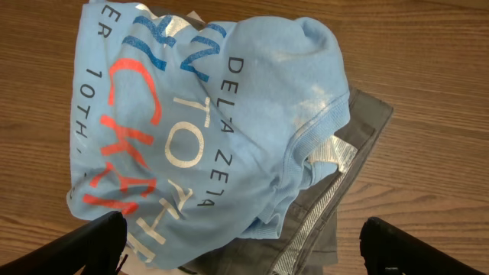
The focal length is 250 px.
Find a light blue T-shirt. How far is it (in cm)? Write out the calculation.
Position in the image: (208, 106)
Edges: (71, 129), (312, 149)
Size in pixels = √((312 − 71)² + (149 − 129)²) = 242 px
Real size ≈ 20.4 cm
Depth = focal length × real size / size in pixels = 250 × 20.4 / 242 = 21.1 cm
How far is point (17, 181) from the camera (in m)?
0.32
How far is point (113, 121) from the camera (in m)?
0.20
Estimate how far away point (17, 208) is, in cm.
32.2
